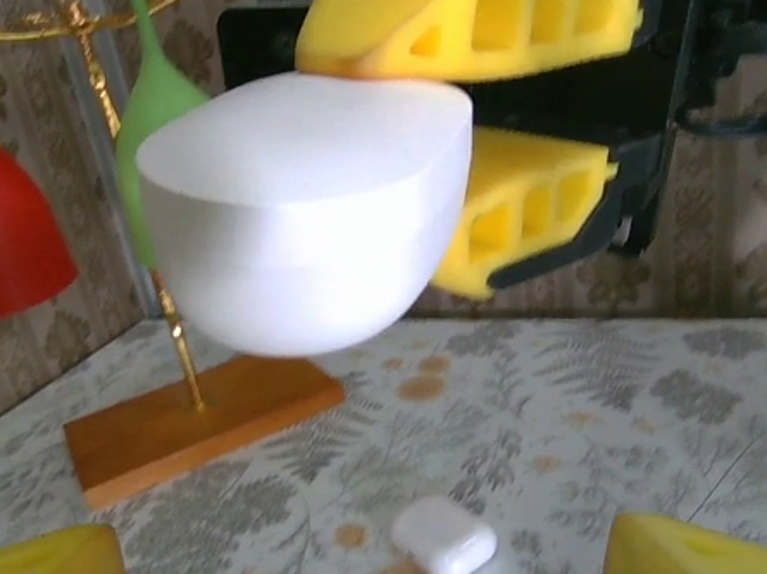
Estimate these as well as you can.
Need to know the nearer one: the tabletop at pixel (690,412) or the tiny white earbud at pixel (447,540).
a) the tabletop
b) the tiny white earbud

b) the tiny white earbud

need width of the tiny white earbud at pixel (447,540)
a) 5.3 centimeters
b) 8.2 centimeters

a) 5.3 centimeters

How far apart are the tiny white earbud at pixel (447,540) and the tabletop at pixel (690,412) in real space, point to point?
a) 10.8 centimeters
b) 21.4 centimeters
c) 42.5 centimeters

b) 21.4 centimeters

